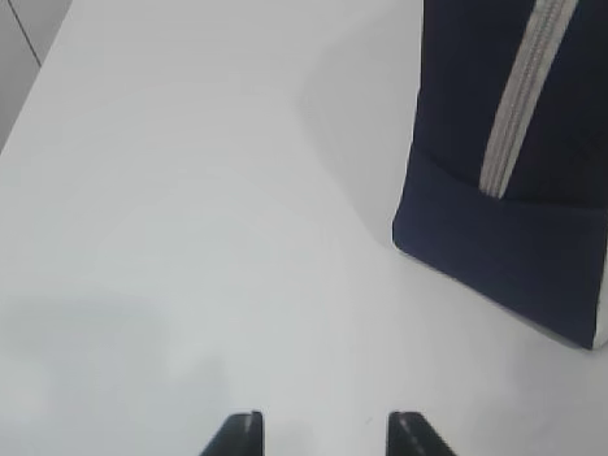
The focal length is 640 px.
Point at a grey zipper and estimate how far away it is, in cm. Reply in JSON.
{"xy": [541, 59], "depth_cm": 22.4}
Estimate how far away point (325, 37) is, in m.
0.512
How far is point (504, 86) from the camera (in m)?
0.237
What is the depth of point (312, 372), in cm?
33.0
